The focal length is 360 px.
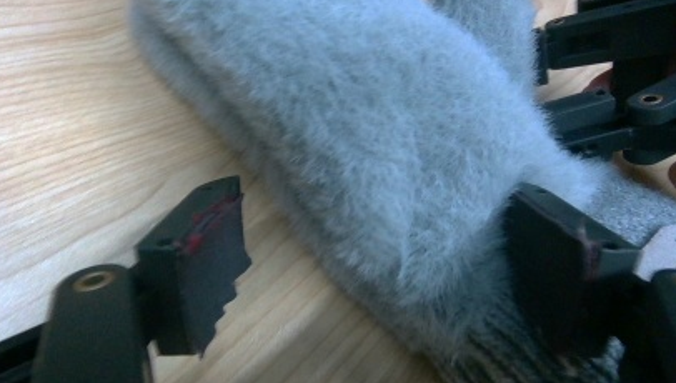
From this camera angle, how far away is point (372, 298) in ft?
0.31

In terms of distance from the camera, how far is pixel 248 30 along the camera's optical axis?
0.08 m

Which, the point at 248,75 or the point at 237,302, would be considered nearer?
the point at 248,75

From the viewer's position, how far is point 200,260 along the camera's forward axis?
7.0 cm

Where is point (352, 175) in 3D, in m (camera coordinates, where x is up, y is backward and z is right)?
(0.004, -0.081, 0.003)

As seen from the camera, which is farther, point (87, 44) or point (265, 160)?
point (87, 44)

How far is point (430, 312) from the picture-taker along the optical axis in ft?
0.29

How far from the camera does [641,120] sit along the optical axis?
8.9cm

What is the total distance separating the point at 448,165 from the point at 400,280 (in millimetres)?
29

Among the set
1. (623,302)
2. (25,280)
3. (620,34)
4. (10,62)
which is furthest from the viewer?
(620,34)

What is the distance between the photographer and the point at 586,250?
6.6 cm

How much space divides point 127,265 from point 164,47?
6.2 centimetres

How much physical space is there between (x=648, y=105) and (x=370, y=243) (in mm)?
75

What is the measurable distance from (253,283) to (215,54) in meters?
0.06

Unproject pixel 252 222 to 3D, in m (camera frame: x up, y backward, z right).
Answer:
(-0.010, -0.114, -0.027)

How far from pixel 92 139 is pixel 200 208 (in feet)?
0.20

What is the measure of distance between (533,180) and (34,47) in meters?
0.16

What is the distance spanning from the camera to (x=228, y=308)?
0.10 meters

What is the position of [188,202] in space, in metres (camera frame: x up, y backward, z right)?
(-0.002, -0.080, -0.033)

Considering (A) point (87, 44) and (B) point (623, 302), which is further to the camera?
(A) point (87, 44)

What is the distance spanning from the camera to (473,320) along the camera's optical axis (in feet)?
0.29

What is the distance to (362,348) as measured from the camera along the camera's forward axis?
0.11m

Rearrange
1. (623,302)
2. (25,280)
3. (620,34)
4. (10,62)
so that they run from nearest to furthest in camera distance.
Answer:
1. (623,302)
2. (25,280)
3. (10,62)
4. (620,34)
